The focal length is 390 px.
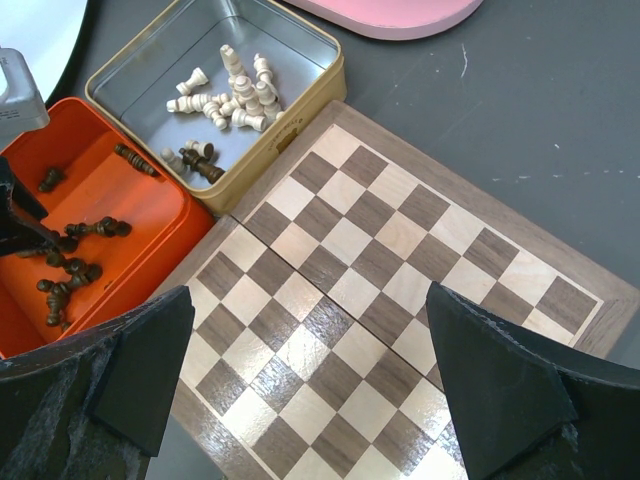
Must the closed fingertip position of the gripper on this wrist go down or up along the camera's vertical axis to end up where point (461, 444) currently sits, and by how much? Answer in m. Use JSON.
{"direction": "down", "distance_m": 0.040}

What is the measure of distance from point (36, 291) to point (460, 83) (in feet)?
1.471

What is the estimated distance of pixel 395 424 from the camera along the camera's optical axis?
0.879 ft

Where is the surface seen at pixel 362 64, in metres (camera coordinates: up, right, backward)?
(0.181, 0.043, -0.394)

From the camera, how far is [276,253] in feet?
1.047

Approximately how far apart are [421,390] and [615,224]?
0.685ft

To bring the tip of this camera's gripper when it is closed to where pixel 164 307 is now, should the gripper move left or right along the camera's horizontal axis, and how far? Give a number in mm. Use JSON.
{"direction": "left", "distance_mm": 45}

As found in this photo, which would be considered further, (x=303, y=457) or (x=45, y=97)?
(x=45, y=97)

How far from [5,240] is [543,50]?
1.622 ft

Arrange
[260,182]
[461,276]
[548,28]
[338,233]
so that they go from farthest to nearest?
[548,28] → [260,182] → [338,233] → [461,276]

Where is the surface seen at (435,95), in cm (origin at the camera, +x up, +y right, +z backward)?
(14.1, 11.0, -37.2)

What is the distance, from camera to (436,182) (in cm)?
31.9

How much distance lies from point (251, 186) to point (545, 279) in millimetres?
245

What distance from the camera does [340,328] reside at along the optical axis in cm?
29.3

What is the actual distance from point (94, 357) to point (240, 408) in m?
0.225

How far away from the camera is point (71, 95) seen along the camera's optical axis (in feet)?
1.435

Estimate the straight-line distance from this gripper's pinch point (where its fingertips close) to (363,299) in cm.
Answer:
15.4

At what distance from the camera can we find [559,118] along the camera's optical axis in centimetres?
34.7

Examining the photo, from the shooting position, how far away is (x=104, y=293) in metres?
0.294

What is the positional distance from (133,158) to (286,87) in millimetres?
166

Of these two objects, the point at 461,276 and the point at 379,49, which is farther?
the point at 379,49

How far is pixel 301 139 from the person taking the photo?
348mm

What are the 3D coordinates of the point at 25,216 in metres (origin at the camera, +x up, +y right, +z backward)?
(0.020, -0.221, -0.291)

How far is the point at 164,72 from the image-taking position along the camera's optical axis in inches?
16.57

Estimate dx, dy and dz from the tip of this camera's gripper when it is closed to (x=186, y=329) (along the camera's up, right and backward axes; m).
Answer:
(-0.011, -0.044, 0.008)

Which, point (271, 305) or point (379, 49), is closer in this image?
point (271, 305)

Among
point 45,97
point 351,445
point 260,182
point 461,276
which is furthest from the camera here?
point 45,97
